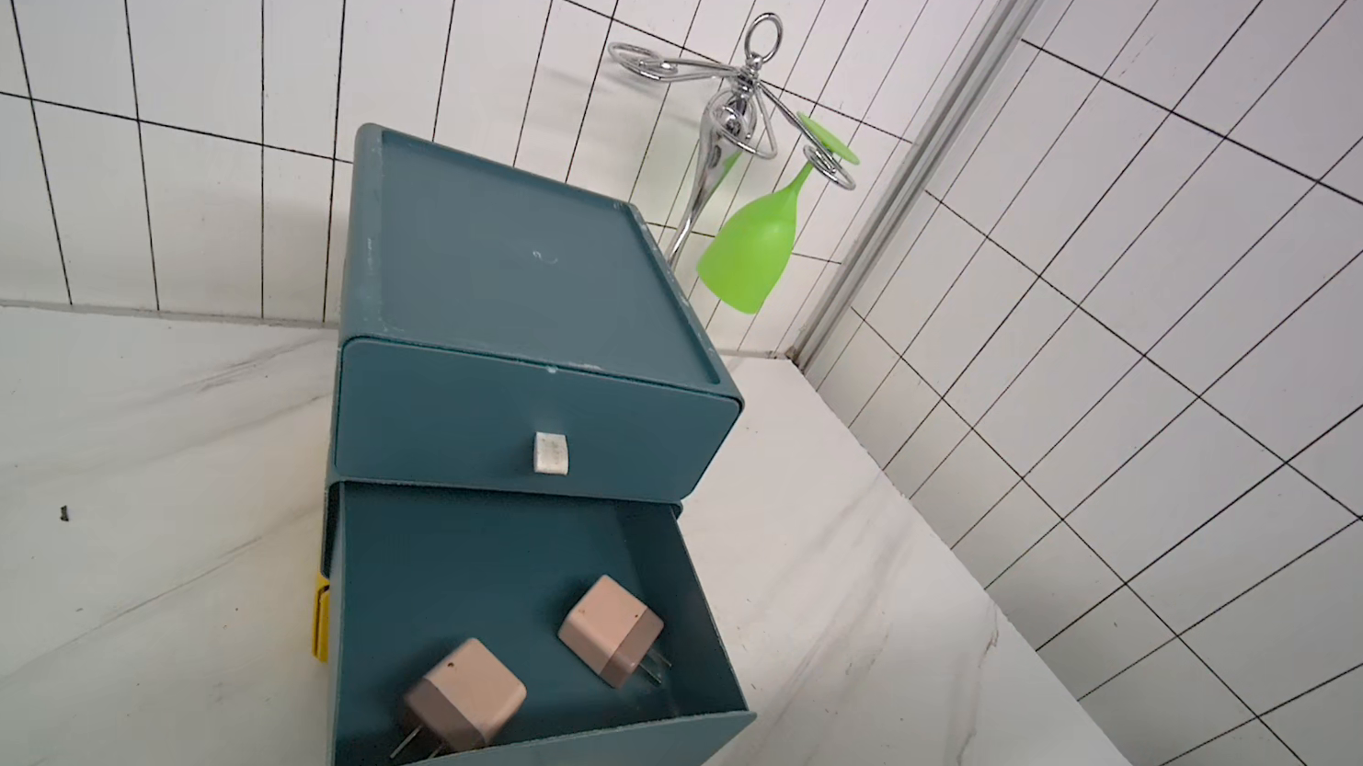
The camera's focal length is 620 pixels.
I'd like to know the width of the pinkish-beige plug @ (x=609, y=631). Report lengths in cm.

I'd put it at 5.3 centimeters.

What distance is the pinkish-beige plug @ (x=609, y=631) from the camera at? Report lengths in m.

Maybe 0.385 meters.

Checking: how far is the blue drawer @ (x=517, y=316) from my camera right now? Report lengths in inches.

Maybe 11.4 inches.

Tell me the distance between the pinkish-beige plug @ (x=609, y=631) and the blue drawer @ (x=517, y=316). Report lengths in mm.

Close to 192 millimeters.

